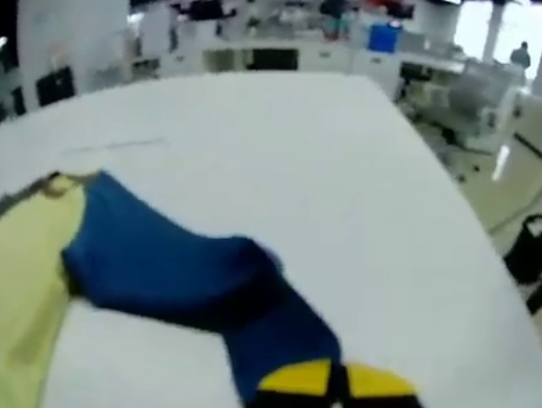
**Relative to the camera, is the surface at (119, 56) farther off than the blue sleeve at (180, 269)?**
Yes.

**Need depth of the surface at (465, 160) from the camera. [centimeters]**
Approximately 212 cm.

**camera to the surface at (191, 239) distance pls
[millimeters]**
Close to 264 mm.

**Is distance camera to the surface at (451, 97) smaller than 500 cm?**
Yes.

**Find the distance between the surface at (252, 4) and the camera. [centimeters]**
The surface at (252, 4) sits about 499 cm away.

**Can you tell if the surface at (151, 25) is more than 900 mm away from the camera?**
Yes.

